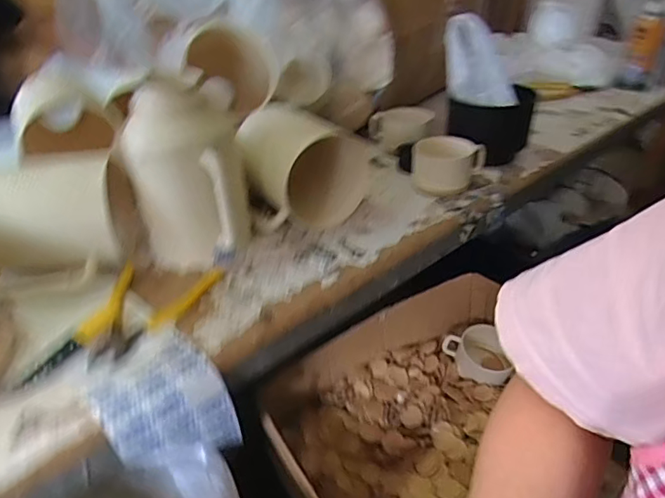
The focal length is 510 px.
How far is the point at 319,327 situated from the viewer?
603 millimetres

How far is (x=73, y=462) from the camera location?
1.395ft

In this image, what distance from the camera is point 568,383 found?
308 millimetres

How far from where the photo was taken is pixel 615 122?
3.411 ft

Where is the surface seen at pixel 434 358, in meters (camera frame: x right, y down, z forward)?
(0.164, 0.177, 0.816)

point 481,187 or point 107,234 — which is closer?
point 107,234

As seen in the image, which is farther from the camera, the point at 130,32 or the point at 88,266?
the point at 130,32

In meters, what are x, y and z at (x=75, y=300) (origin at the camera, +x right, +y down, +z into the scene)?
(-0.301, 0.060, 0.592)

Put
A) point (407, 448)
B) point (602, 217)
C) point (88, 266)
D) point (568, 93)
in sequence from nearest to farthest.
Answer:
point (88, 266) < point (407, 448) < point (568, 93) < point (602, 217)

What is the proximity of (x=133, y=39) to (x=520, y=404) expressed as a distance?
1.27m

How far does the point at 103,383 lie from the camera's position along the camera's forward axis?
467 millimetres

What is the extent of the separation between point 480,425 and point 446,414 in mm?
54

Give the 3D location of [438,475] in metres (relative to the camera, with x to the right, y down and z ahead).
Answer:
(0.139, 0.297, 0.668)

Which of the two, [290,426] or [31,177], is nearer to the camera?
[31,177]

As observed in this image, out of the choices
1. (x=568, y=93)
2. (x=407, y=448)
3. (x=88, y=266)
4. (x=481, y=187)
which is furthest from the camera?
(x=568, y=93)

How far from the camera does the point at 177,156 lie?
564 millimetres

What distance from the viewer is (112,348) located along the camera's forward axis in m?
0.51

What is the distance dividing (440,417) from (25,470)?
20.39 inches

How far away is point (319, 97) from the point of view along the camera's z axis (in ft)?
3.02

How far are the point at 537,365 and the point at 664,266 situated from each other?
116mm

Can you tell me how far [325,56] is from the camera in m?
0.89

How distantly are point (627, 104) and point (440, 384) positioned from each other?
789mm

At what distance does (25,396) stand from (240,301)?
22.5 cm
